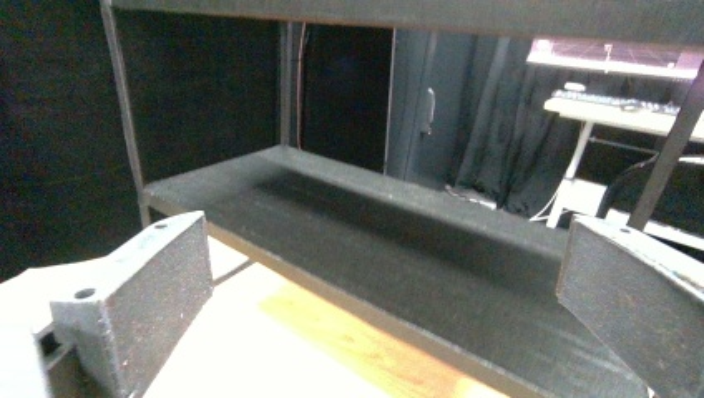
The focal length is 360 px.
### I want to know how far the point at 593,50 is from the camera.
About 1.55m.

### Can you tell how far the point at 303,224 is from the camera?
It's 0.25m away.

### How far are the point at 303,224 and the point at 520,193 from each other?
roughly 2.11m

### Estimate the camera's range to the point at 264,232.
It's roughly 0.24m from the lens.

